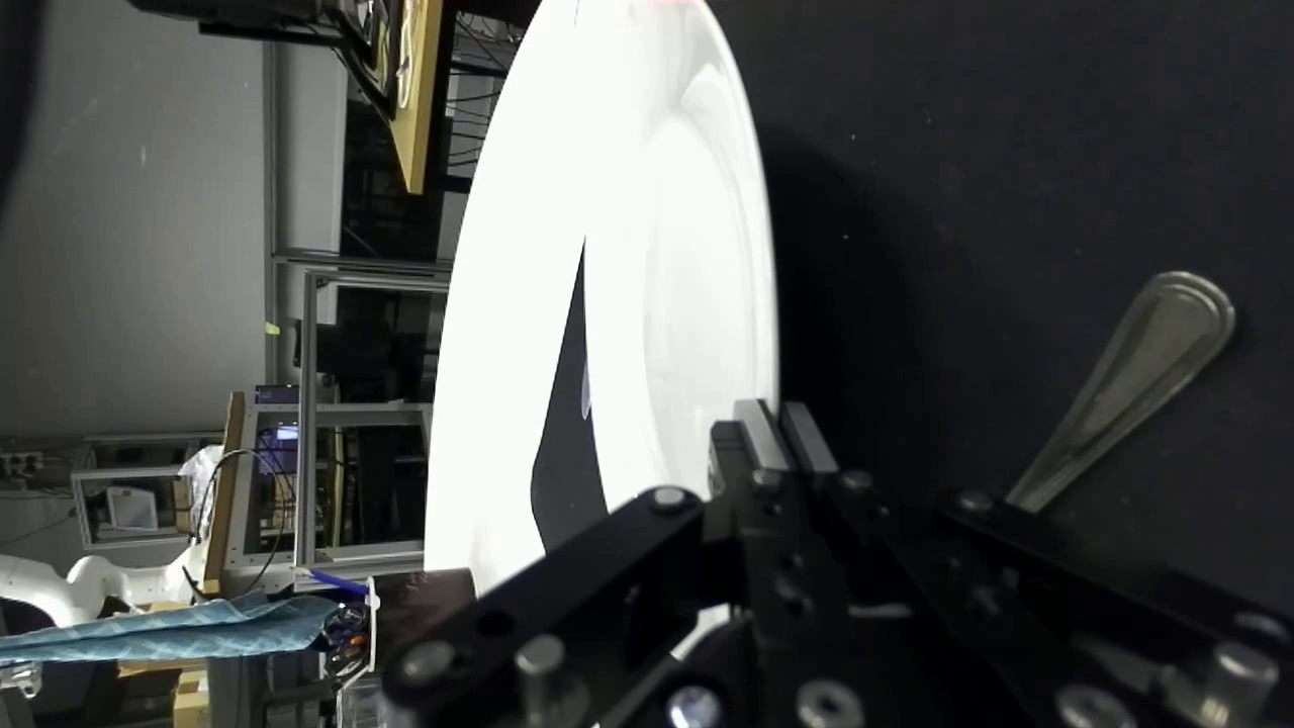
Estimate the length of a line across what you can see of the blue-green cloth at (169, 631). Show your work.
Real span ≈ 9.8 cm
Endpoints: (168, 612), (172, 660)
Span in the image = sqrt((172 - 168)^2 + (660 - 612)^2) = 48 px
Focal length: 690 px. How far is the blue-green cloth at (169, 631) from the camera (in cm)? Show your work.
Depth = focal length * real span / span in the image = 690 * 9.8 / 48 = 140.9 cm
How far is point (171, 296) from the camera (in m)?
3.79
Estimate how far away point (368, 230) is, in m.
4.14
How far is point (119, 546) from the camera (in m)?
3.99
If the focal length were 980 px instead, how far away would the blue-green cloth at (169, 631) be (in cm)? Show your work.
Depth = focal length * real span / span in the image = 980 * 9.8 / 48 = 200.1 cm
